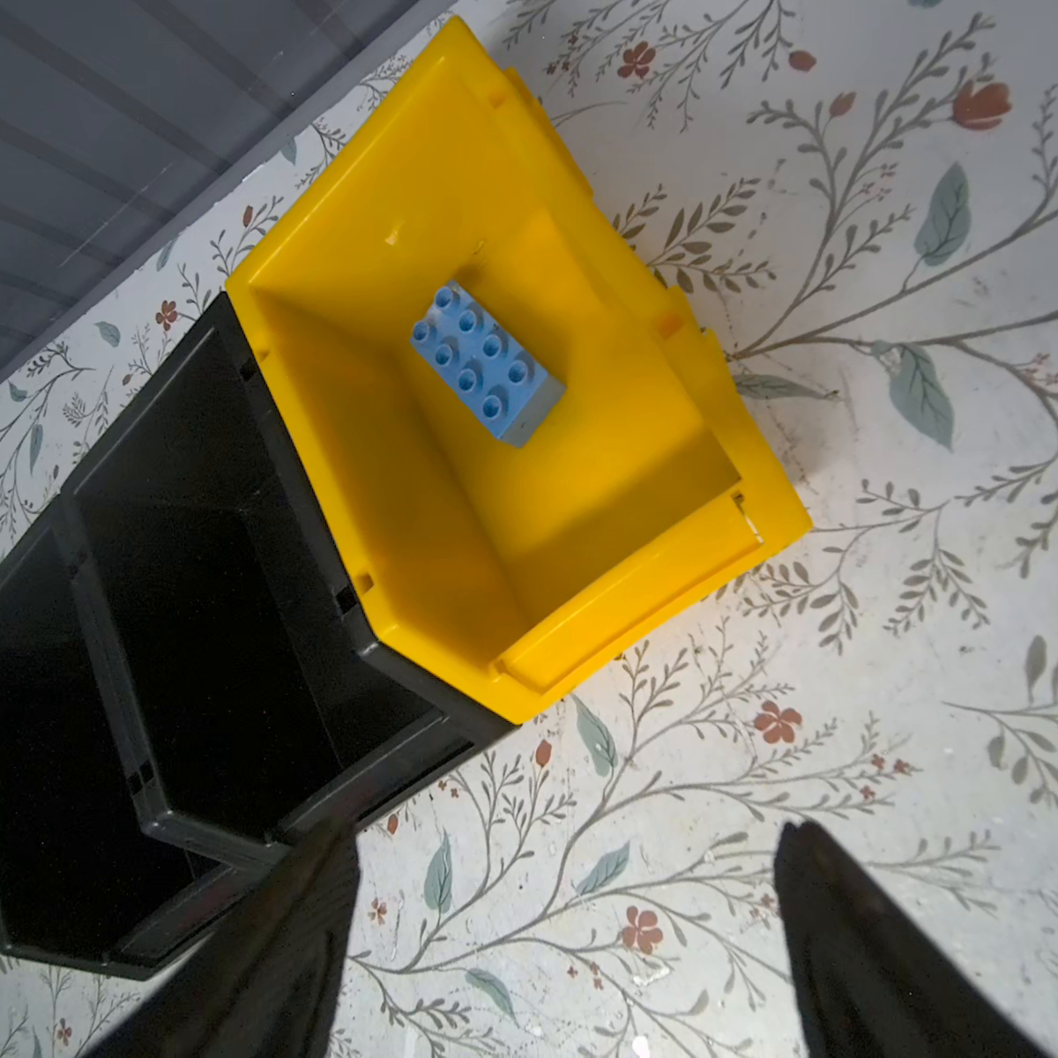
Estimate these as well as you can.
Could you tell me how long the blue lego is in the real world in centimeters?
6.7 centimeters
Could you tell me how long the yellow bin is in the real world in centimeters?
17.9 centimeters
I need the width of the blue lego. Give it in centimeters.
3.1 centimeters
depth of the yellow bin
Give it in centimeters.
24.5 centimeters
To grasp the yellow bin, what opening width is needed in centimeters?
12.0 centimeters
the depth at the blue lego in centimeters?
23.3 centimeters
